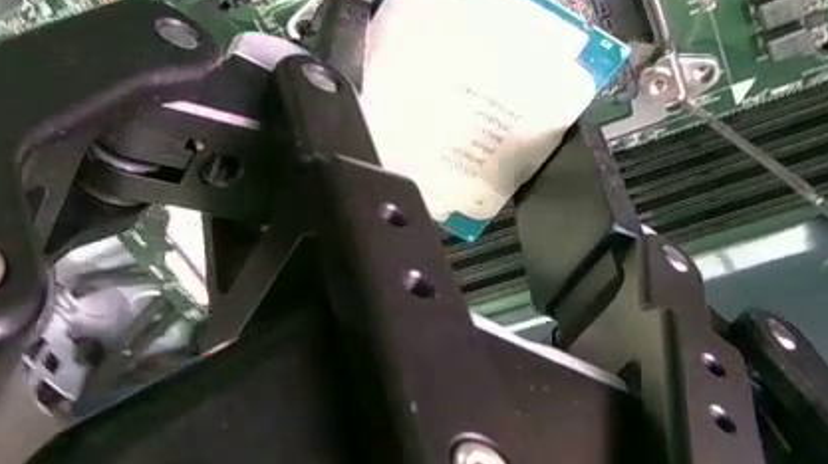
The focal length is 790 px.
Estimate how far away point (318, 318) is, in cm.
8.1
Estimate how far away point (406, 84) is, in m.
0.150
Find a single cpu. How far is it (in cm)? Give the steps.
Location: (485, 94)
Edge pixels: (368, 32), (553, 148)
Size in the image = √((553 − 368)² + (148 − 32)²) = 218 px
Physical size ≈ 4.3 cm
Distance from the camera = focal length × physical size ÷ size in the image = 790 × 4.3 ÷ 218 = 15.6 cm
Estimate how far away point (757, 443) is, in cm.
8.8
